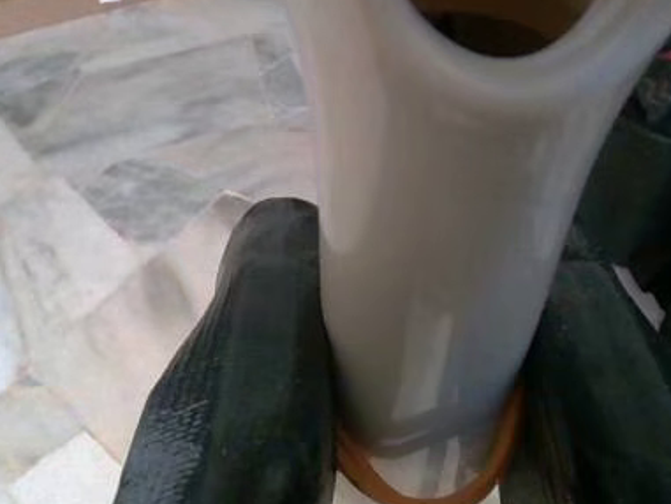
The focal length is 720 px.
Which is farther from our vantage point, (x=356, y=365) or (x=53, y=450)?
(x=53, y=450)

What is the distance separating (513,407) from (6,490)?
945 mm

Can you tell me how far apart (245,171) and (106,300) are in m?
0.321

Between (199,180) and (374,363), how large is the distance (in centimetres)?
117.4

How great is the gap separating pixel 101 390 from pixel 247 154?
480 mm

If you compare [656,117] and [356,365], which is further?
[656,117]

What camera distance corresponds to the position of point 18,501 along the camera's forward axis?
0.876m

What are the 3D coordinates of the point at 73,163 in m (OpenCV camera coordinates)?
(-0.459, -0.157, 1.251)

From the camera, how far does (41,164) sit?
125.1 centimetres

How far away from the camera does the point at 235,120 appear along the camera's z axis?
1.314 meters

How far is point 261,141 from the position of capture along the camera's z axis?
127.0 centimetres

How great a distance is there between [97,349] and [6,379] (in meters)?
0.120

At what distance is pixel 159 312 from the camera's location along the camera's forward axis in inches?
40.83

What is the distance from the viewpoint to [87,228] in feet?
3.771

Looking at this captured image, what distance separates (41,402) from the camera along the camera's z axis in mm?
954

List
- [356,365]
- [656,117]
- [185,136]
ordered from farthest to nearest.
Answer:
[185,136]
[656,117]
[356,365]

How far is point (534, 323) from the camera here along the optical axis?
0.069m

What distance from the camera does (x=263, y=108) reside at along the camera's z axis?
1335 millimetres

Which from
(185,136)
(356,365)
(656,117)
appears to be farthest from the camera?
(185,136)

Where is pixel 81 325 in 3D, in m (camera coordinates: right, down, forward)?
(-0.357, 0.101, 1.028)

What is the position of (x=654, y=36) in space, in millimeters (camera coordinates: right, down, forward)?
(38, -26, 83)

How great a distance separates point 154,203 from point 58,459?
0.432 meters
